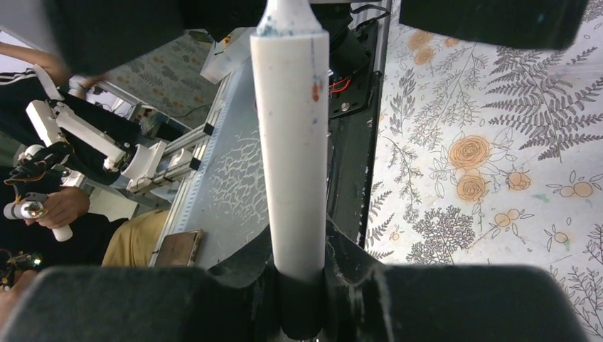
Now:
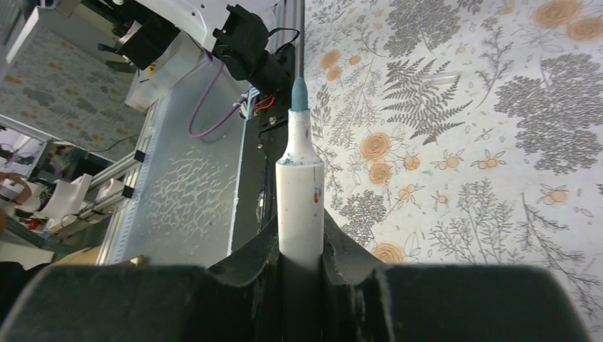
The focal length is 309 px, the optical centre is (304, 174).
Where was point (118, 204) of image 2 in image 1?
[186, 174]
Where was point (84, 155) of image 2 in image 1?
[166, 120]
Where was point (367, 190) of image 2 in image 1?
[453, 206]
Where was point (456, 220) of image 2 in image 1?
[581, 271]
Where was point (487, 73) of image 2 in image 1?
out of view
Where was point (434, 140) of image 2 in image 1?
[556, 155]
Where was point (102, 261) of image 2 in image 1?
[167, 228]
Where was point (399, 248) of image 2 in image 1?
hidden
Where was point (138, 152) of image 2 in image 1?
[207, 125]
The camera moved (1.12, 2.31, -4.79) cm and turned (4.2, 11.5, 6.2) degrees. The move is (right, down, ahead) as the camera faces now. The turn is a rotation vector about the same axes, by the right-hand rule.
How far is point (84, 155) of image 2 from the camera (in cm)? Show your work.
Same point in image 1: (166, 120)
Lens distortion: small
With the camera's turn undone = (166, 120) rotated by (-4.2, -11.5, -6.2) degrees = (80, 158)
Shift in x = 80 - 84 = -4 px, too small to triangulate
Depth ~ 264.6 cm
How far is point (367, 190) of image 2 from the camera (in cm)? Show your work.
Same point in image 1: (453, 206)
Lens distortion: small
With the camera's turn undone = (453, 206) rotated by (-4.2, -11.5, -6.2) degrees = (387, 214)
Shift in y = 214 - 190 = 24 px
Pixels from centre = 214 - 174 = 40 px
Depth = (focal length * move down - pixels from centre * move ahead) / shift = (309 * 2.31 - 40 * (-4.79)) / 24 = (713.79 - (-191.6)) / 24 = 905.39 / 24 = 37.7 cm
